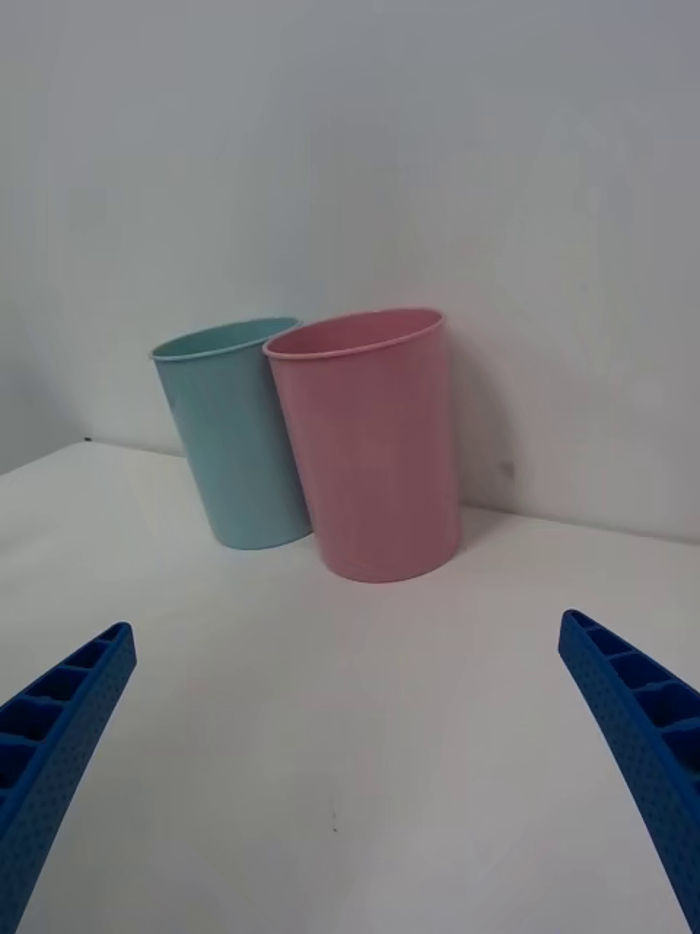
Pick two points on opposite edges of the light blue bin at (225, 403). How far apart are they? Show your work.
Actual span: about 26.3 cm
Edge pixels: (224, 325), (237, 548)
Span in pixels = sqrt((237 - 224)^2 + (548 - 325)^2) = 223 px
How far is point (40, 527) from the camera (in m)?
0.79
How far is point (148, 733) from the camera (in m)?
0.42
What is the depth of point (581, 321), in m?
0.49
